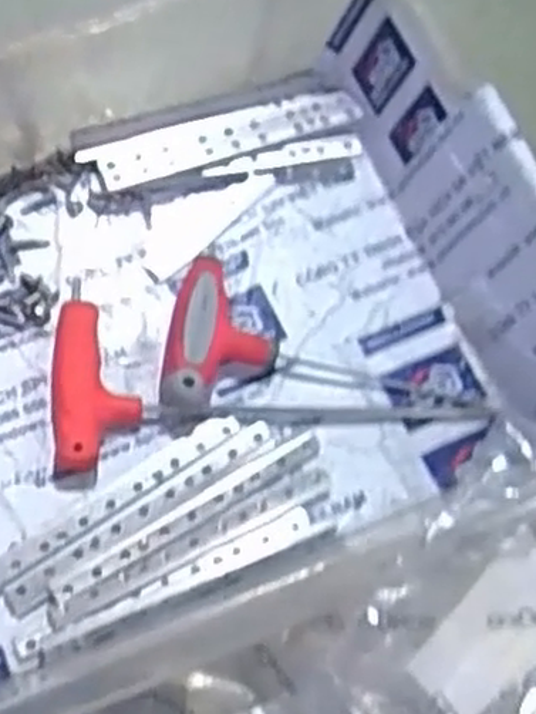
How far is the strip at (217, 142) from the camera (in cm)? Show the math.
Edge pixels: (97, 170), (356, 104)
Real size ≈ 13.7 cm
Apparent size = √((356 − 97)² + (170 − 104)²) = 267 px
Focal length ≈ 1000 px
Distance = focal length × real size ÷ apparent size = 1000 × 13.7 ÷ 267 = 51.3 cm
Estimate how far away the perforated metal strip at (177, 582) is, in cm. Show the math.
Edge pixels: (21, 658), (308, 514)
Real size ≈ 13.6 cm
Apparent size = √((308 − 21)² + (658 − 514)²) = 321 px
Distance = focal length × real size ÷ apparent size = 1000 × 13.6 ÷ 321 = 42.4 cm
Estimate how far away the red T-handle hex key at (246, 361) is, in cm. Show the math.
Edge pixels: (54, 480), (493, 413)
Real size ≈ 19.7 cm
Apparent size = √((493 − 54)² + (480 − 413)²) = 444 px
Distance = focal length × real size ÷ apparent size = 1000 × 19.7 ÷ 444 = 44.4 cm
